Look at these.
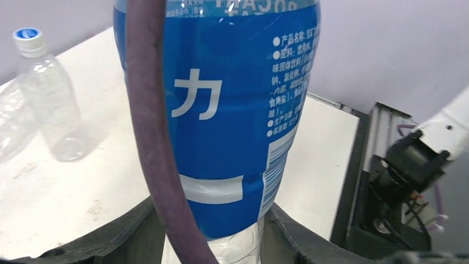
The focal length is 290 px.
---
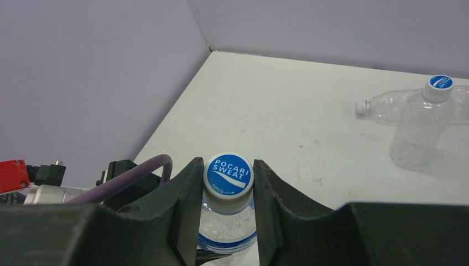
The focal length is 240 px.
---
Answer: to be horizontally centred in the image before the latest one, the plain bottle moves right.
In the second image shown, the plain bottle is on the right.
